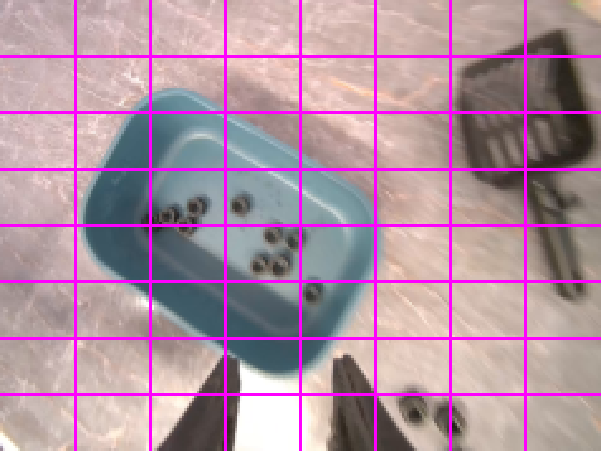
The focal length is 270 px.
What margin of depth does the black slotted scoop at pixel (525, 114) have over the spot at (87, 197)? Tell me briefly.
Just about 3.7 cm.
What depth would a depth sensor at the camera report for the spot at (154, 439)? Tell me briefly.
Approximately 27.1 cm.
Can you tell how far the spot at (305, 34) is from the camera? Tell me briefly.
28.4 cm, roughly.
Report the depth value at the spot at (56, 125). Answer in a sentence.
The camera is 28.5 cm from the spot at (56, 125).
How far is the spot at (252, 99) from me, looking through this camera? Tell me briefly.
Roughly 28.2 cm.
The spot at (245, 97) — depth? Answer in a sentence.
The camera is 28.2 cm from the spot at (245, 97).
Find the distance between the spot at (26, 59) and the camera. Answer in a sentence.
I'd say 28.9 cm.
